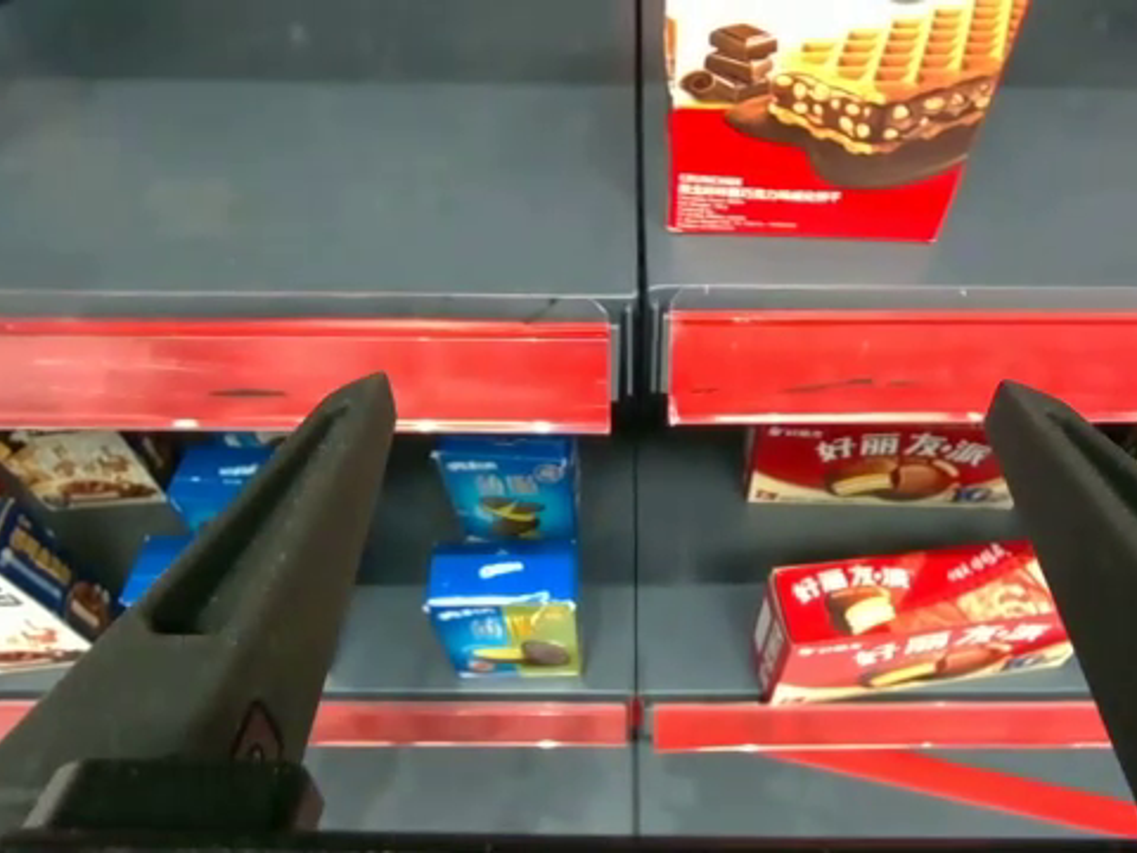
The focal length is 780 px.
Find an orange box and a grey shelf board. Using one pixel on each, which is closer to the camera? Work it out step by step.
Orange box: at (837, 91), depth ≈ 24.6 cm
Grey shelf board: at (230, 157), depth ≈ 31.3 cm
Compare the depths: 24.6 < 31.3
Closer: orange box
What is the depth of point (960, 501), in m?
0.689
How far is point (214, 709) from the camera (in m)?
0.070
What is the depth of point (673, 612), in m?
0.636
